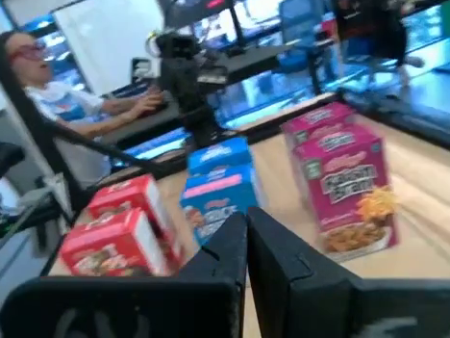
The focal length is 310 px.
### How wide is the pink cereal box @ (340, 160), for grasping purposes (cm)?
7.2 centimeters.

### Tell me the distance from the viewpoint to the red box @ (110, 246). Give it in cm.
28.1 centimeters.

### Find the depth of the blue box @ (221, 193). Give it in cm.
28.8 centimeters.

